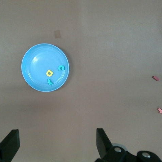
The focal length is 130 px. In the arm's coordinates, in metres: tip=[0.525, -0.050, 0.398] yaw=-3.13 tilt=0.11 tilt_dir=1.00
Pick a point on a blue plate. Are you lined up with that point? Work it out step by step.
Blue plate: pixel (33, 63)
Spot straight below the gripper: (70, 80)
Offset right in the image ≈ -0.151 m
Offset up in the image ≈ 0.073 m
Image right, in the arm's axes = (cos(yaw), sin(yaw)) = (cos(-3.13), sin(-3.13)) = (-1.000, -0.012)
Image up, in the arm's axes = (-sin(yaw), cos(yaw)) = (0.012, -1.000)
Move = offset right * image right + offset up * image up = -0.151 * (-1.000, -0.012) + 0.073 * (0.012, -1.000) = (0.152, -0.071) m
Goal = tip + move = (0.525, -0.050) + (0.152, -0.071) = (0.677, -0.121) m
Length of the move = sqrt(0.152^2 + (-0.071)^2) = 0.168 m
Lined up (within 0.02 m)? 0.168 >= 0.02, so no
